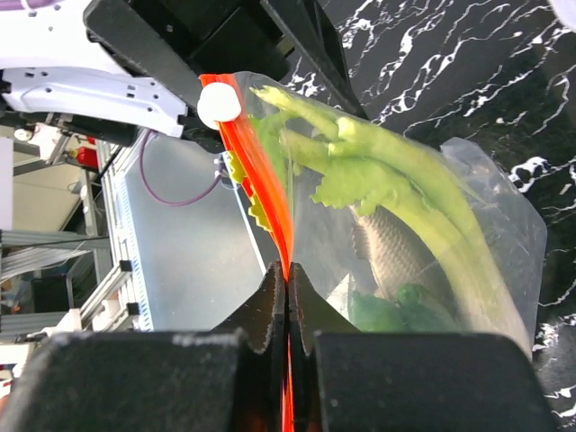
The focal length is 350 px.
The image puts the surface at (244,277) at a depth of 0.57 metres.
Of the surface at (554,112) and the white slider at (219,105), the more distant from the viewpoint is the surface at (554,112).
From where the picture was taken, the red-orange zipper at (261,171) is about 0.13 metres away.
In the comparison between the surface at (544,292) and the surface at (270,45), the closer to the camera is the surface at (270,45).
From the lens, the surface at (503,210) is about 0.34 metres away.
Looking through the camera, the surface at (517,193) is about 0.34 metres away.
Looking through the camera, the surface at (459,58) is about 0.39 metres away.
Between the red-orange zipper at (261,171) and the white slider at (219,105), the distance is 0.03 metres.
